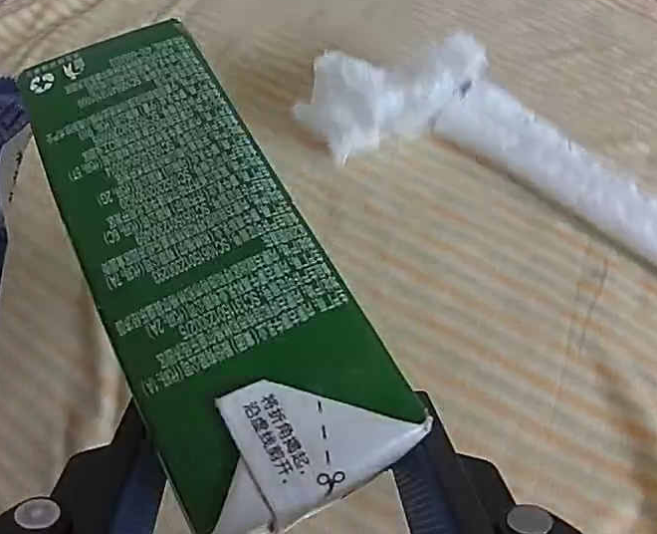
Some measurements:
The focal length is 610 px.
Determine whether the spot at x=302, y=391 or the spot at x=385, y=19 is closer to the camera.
spot at x=302, y=391
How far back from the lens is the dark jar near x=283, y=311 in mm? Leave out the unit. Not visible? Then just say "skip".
skip
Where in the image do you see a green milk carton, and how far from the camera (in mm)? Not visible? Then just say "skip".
x=210, y=265, 103 millimetres
